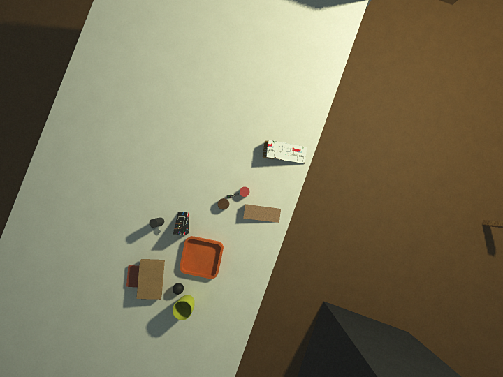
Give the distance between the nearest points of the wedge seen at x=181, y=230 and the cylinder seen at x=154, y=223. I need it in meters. 0.05 metres
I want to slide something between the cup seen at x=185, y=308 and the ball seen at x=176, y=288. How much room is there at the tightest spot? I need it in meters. 0.01 metres
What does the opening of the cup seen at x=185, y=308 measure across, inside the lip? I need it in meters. 0.06 metres
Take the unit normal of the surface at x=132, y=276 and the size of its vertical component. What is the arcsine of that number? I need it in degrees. 90 deg
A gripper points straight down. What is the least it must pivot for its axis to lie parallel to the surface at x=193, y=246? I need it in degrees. 90 deg
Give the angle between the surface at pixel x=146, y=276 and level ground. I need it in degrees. 9 deg
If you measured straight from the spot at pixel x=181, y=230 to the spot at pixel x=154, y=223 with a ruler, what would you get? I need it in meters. 0.10 metres
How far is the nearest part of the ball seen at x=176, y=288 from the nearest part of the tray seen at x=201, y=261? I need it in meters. 0.04 metres
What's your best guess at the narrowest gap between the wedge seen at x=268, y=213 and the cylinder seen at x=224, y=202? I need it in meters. 0.06 metres
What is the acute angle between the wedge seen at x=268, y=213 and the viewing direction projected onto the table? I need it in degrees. 81 deg
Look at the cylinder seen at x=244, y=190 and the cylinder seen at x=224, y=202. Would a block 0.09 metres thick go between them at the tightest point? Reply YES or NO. NO
